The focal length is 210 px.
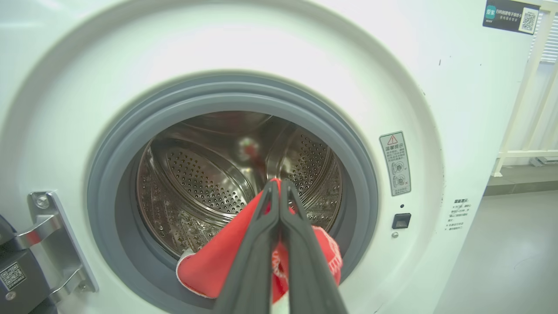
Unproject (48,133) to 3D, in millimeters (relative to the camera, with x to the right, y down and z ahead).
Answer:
(-219, -33, 187)

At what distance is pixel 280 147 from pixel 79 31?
1.527ft

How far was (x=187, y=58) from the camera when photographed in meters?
0.18

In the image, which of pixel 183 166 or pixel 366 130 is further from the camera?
pixel 183 166

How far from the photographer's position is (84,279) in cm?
24.7

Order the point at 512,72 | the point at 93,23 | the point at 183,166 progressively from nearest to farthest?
the point at 93,23
the point at 512,72
the point at 183,166

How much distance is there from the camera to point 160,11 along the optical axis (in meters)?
0.16

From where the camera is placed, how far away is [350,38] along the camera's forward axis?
18.3 centimetres

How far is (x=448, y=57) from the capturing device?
0.19m

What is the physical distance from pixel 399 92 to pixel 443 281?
11.73 inches

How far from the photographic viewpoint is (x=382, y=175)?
0.826 ft

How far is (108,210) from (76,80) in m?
0.13

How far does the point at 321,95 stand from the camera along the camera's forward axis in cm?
20.7

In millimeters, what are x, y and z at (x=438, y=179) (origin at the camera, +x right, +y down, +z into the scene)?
(187, 13, 246)

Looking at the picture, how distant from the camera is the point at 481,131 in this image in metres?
0.22

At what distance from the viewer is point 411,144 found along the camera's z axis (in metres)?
0.24

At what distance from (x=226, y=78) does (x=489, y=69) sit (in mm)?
257

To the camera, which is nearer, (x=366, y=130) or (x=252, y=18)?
(x=252, y=18)

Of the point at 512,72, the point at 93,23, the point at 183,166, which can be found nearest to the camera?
the point at 93,23

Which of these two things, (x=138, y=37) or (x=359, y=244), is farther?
(x=359, y=244)

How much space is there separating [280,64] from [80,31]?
0.532 ft

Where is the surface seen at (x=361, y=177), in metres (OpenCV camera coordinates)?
(0.094, 0.011, 0.245)

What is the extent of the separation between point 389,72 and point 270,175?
45.0 centimetres
